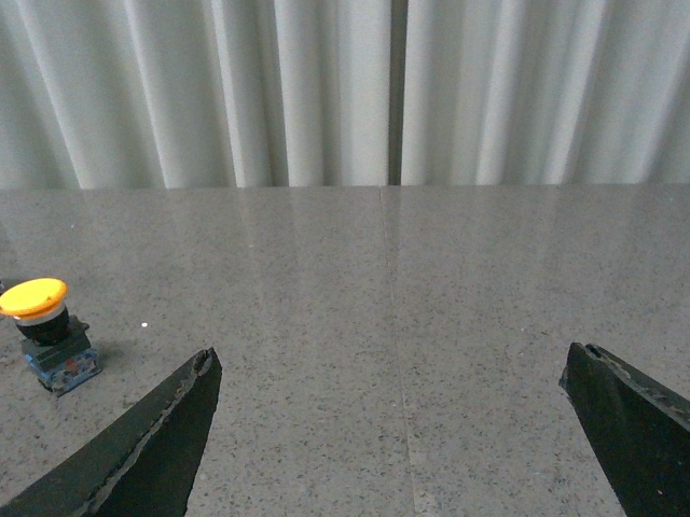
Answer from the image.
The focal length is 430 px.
* **claw tip to the yellow cap distance:** 273mm
